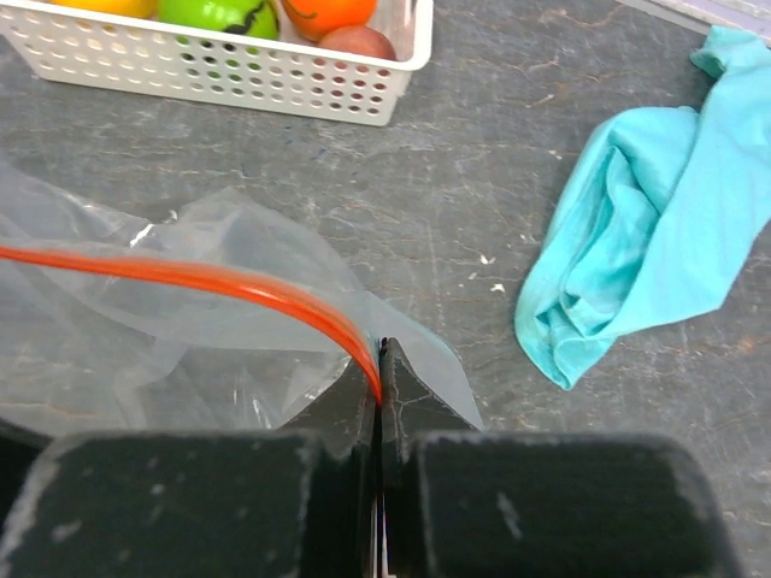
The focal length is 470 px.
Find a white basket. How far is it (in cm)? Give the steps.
Pixel: (70, 45)
Opposite edges: (28, 62), (425, 62)
Apparent size = 425 - 28 = 397 px
Real size ~ 28.2 cm
Distance = focal length * real size / apparent size = 470 * 28.2 / 397 = 33.4 cm
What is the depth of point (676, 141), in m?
0.393
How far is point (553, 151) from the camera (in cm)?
42.0
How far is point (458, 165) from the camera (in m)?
0.398
